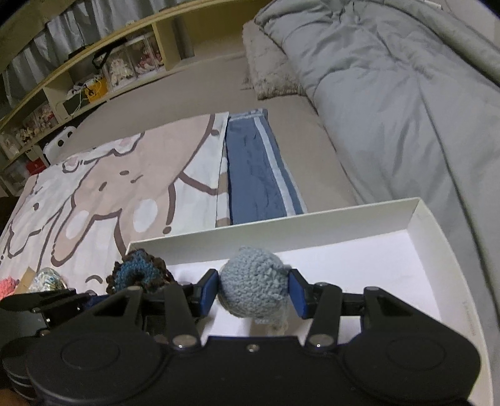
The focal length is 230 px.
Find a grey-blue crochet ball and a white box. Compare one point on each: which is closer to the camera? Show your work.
Grey-blue crochet ball: at (254, 278), depth ≈ 11.8 cm
White box: at (391, 245), depth ≈ 22.0 cm
Compare the depths: 11.8 < 22.0
Closer to the camera: grey-blue crochet ball
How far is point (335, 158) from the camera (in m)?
0.358
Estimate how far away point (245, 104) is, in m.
0.539
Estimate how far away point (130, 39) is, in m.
0.700
